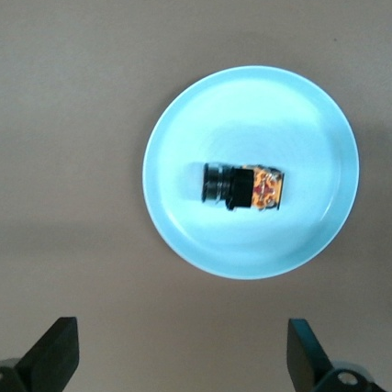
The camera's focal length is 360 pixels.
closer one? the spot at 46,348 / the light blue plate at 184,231 The spot at 46,348
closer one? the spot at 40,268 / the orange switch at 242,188 The orange switch at 242,188
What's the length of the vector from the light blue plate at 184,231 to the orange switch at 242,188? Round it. 7 cm
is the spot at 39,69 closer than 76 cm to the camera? Yep
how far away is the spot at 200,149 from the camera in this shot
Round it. 32 cm
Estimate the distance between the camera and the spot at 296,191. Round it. 32 cm
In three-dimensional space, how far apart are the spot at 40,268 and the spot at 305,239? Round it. 26 cm
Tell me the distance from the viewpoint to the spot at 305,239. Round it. 33 cm
